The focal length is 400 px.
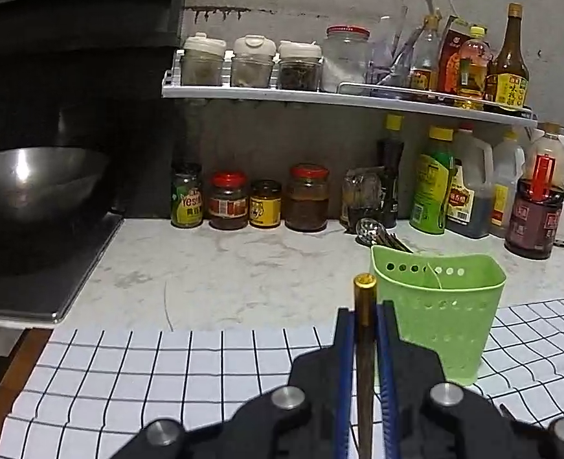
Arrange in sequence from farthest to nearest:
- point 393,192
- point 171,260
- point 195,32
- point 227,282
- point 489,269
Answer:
1. point 393,192
2. point 195,32
3. point 171,260
4. point 227,282
5. point 489,269

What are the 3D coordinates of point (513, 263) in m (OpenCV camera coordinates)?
(0.468, 0.072, 0.716)

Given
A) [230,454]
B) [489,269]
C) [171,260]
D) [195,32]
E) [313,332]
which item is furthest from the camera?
[195,32]

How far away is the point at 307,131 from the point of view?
839 mm

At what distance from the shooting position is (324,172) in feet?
2.645

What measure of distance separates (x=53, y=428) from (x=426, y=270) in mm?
437

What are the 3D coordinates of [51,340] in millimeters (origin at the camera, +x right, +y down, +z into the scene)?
(-301, 137, 436)

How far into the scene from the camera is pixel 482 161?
31.80 inches

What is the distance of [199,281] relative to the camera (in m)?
0.620

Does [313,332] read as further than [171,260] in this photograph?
No

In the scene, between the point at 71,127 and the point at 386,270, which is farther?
the point at 71,127

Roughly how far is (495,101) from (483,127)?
0.091 meters

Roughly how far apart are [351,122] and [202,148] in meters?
0.327

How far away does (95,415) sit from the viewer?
1.089ft

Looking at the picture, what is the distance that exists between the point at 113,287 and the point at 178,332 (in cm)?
17.3

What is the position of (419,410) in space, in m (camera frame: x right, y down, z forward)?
(0.028, 0.039, 0.075)

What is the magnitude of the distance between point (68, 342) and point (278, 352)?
267 millimetres

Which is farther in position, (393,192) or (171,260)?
(393,192)

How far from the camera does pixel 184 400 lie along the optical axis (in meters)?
0.369

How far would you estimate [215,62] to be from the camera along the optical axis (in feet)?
2.256

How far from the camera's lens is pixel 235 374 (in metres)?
0.415

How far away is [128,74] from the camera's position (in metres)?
0.730

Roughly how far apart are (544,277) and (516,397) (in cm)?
40.0
